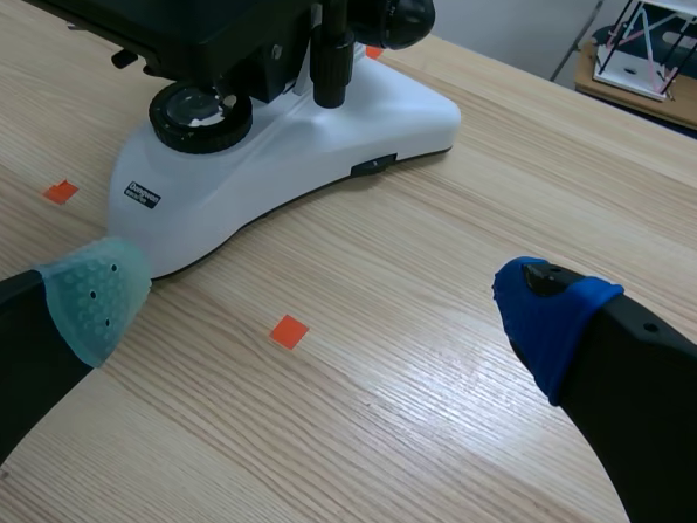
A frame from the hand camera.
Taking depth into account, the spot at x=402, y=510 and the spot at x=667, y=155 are 42.3 centimetres apart.
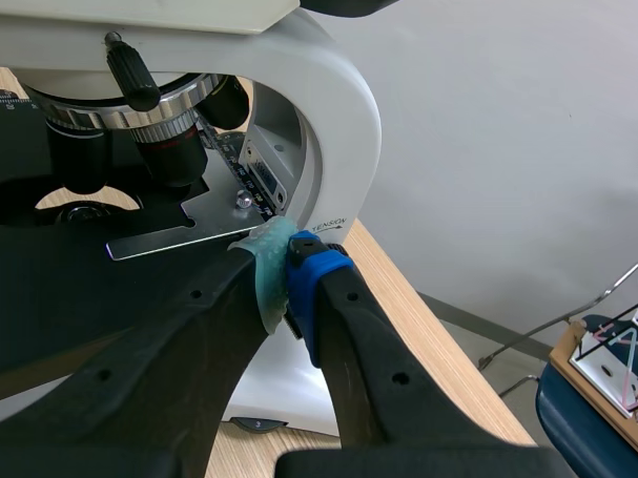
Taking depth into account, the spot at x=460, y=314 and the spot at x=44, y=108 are 149.8 centimetres apart.
